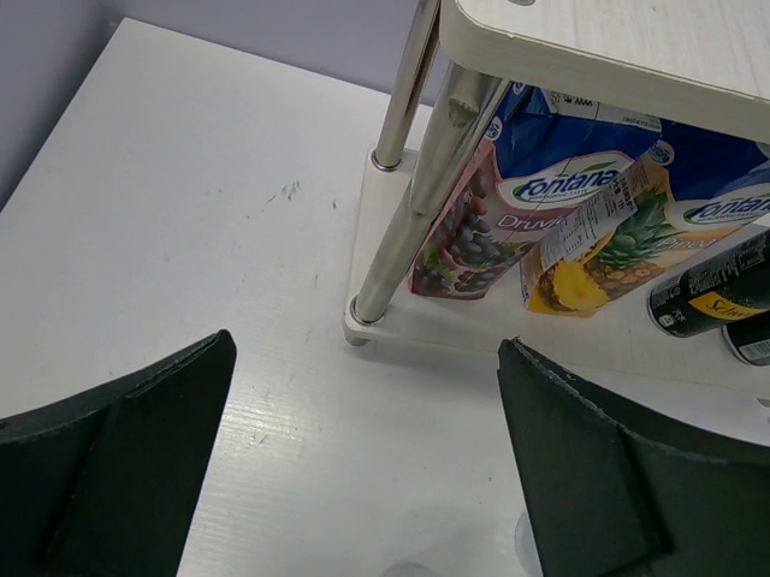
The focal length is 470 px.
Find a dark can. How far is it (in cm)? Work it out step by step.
Position in the image: (726, 289)
Endpoints: (704, 262), (733, 320)
Size in pixels = √((733 − 704)² + (320 − 262)²) = 65 px
Real size ≈ 5.3 cm
Depth = focal length × real size ÷ size in pixels = 470 × 5.3 ÷ 65 = 38.3 cm
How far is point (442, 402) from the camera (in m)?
0.447
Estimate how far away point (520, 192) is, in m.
0.252
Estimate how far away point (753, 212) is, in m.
0.264
